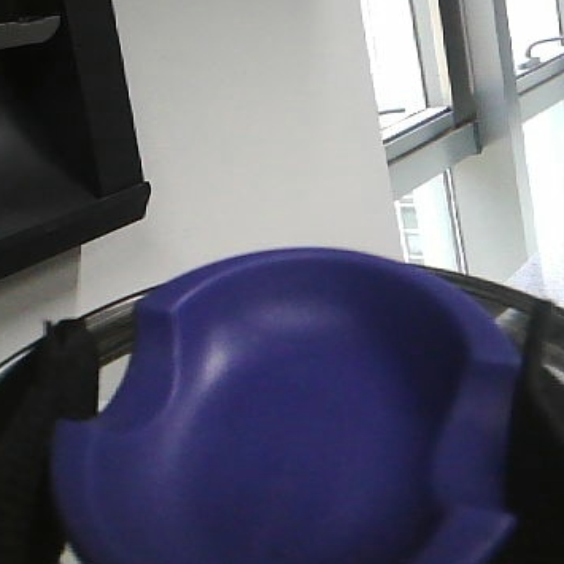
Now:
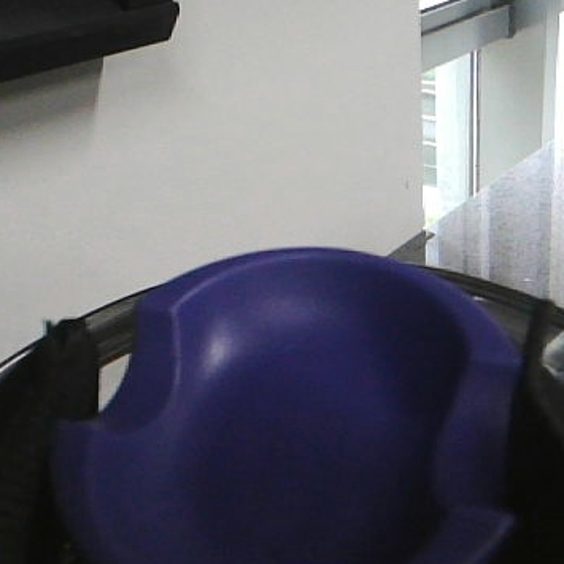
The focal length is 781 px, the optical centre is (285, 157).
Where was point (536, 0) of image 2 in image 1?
[497, 114]
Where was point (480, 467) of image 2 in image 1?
on the gripper
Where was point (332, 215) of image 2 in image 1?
hidden
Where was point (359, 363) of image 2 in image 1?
moved
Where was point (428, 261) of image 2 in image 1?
hidden
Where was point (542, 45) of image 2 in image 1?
[511, 156]
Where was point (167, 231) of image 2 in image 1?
hidden
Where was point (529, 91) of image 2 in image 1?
[506, 202]
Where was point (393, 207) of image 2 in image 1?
hidden
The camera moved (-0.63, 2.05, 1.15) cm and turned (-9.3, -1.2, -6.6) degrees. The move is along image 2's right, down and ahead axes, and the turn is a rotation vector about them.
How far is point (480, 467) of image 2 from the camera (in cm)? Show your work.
In image 1: it moves with the camera, so can't triangulate
Depth ≈ 9.4 cm
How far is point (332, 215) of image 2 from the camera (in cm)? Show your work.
In image 1: hidden, so can't triangulate
Depth ≈ 73.1 cm
